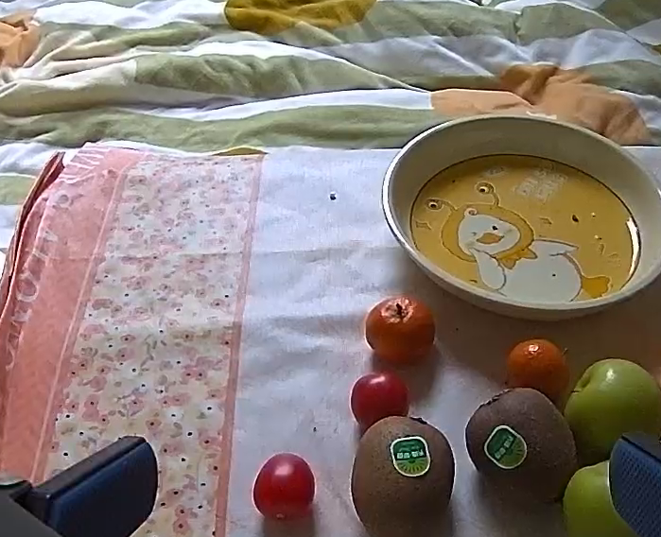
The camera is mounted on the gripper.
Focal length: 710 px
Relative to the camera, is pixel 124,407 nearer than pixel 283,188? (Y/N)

Y

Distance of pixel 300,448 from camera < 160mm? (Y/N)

N

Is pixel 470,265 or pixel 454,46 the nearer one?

pixel 470,265

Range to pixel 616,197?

about 496mm

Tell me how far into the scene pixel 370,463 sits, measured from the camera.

about 330mm

